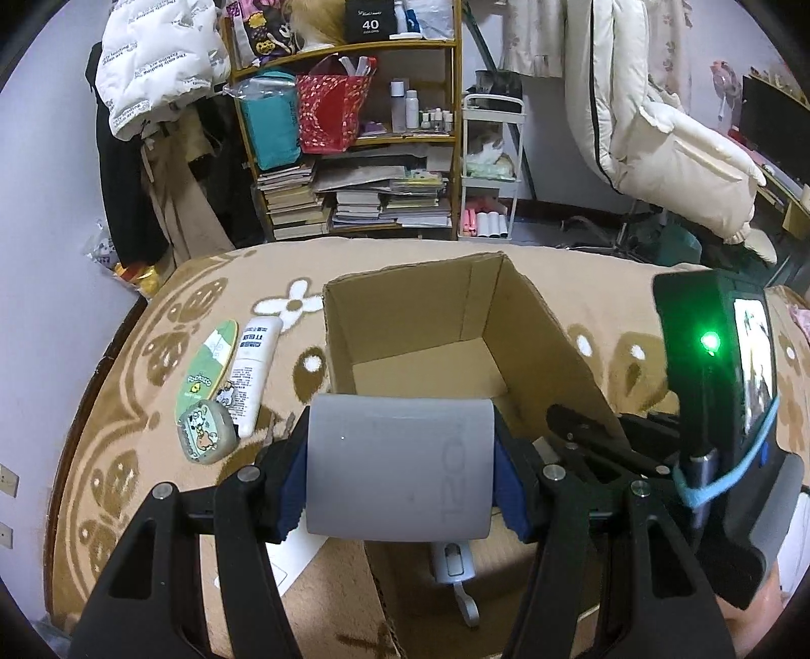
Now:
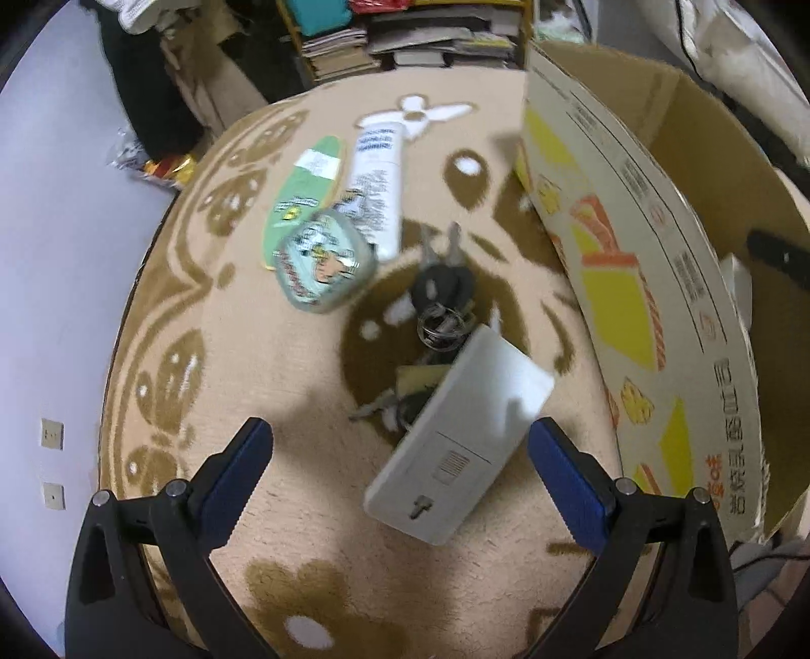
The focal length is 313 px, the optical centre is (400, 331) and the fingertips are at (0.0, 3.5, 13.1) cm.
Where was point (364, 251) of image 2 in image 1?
[226, 433]
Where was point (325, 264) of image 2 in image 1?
[202, 438]
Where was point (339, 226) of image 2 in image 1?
[212, 415]
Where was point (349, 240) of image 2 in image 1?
[215, 426]
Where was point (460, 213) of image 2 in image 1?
[297, 405]
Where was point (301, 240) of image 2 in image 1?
[192, 418]
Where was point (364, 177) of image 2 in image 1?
[238, 371]
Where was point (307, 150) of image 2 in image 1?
[214, 331]
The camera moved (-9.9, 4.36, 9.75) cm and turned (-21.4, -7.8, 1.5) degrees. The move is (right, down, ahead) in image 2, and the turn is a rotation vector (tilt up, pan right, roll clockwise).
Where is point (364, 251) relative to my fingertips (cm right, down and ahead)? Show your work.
Same point in image 1: (226, 433)
Lens distortion: too large to triangulate
Estimated depth ≈ 17.2 cm
Right of the camera ≈ -2.1 cm
Down from the camera ≈ -4.5 cm
From the fingertips = (right, down, depth) - fingertips = (-2.1, -4.5, 17.2) - (0.0, 3.5, 13.1) = (-2.1, -8.0, 4.1) cm
Would the fingertips close on that exact spot? no
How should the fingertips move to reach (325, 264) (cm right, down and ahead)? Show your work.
Same point in image 1: (202, 438)
Lens distortion: too large to triangulate
Estimated depth ≈ 16.9 cm
Right of the camera ≈ -4.2 cm
Down from the camera ≈ -3.7 cm
From the fingertips = (right, down, depth) - fingertips = (-4.2, -3.7, 16.9) - (0.0, 3.5, 13.1) = (-4.2, -7.2, 3.8) cm
Would the fingertips close on that exact spot? no
